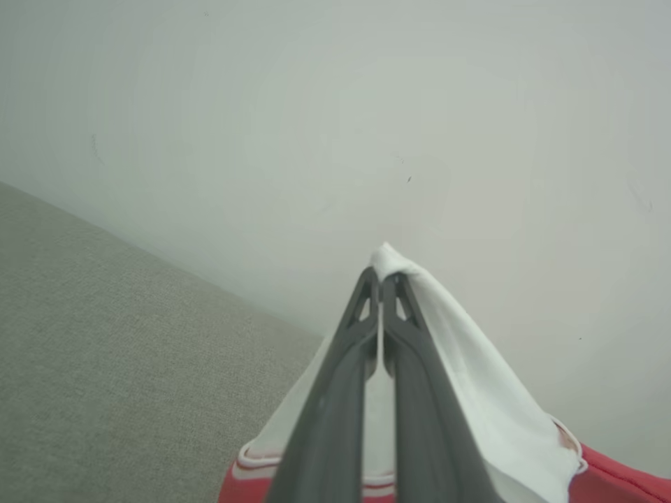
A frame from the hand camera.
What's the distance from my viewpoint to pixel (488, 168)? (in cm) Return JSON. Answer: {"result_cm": 53.7}
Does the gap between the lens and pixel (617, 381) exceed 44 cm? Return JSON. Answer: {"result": true}
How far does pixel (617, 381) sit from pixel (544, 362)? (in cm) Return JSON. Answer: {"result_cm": 24.6}
